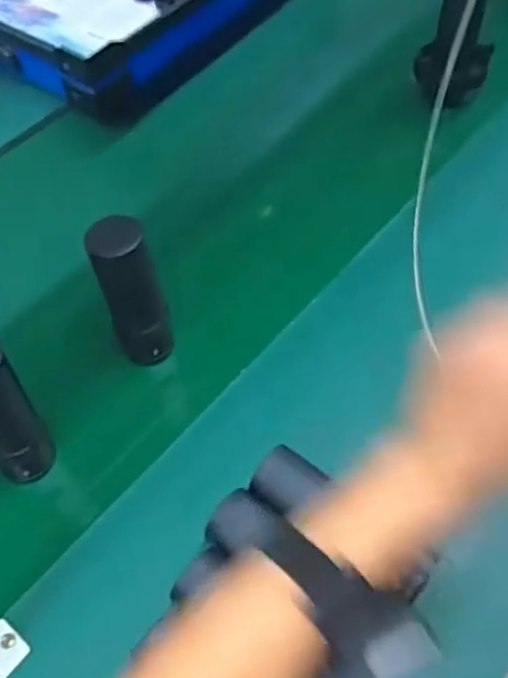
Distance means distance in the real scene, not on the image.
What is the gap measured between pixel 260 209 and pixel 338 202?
0.114 meters

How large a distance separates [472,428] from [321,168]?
2.067 ft

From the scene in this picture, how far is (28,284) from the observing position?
3.389ft

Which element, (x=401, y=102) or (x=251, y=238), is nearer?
(x=401, y=102)

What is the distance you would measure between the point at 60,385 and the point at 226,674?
48.0 cm

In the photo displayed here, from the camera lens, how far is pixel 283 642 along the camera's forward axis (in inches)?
12.38

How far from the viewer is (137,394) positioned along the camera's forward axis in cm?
73.8

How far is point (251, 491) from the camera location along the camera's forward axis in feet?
1.856

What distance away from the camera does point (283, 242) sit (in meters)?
0.971

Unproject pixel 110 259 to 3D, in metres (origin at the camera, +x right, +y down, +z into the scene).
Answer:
(-0.134, -0.074, 0.609)

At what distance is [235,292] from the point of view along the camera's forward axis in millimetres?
1004

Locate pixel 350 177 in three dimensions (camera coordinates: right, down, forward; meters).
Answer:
(0.135, -0.226, 0.917)

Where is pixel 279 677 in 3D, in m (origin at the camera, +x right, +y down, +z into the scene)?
(0.012, 0.161, 0.307)

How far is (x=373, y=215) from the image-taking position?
921 mm

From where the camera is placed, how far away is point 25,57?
937 mm

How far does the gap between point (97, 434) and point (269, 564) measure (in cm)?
42.3

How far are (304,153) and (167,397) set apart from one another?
0.408 metres

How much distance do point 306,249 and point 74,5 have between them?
1.974 feet

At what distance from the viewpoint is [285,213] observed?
3.140ft

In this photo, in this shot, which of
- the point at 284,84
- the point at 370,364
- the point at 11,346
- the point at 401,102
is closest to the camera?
the point at 370,364

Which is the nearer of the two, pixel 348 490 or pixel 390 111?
pixel 348 490

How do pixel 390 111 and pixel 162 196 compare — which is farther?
pixel 162 196

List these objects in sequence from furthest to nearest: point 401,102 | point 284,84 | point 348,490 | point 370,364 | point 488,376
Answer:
point 284,84 > point 401,102 > point 370,364 > point 348,490 > point 488,376
